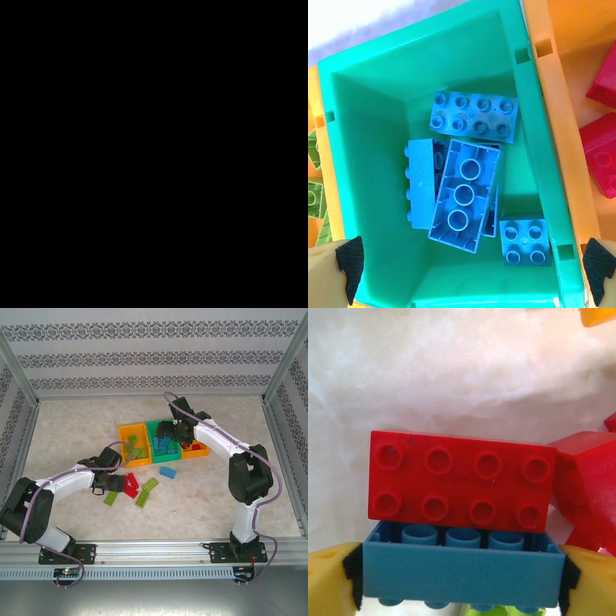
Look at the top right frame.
> how far till the fingertips are even with the green container at (542, 128)
A rough figure will do.
4 centimetres
> Q: lateral offset of the green container at (542, 128) from the end effector's fingertips.
A: right 3 centimetres
B: left 3 centimetres
A
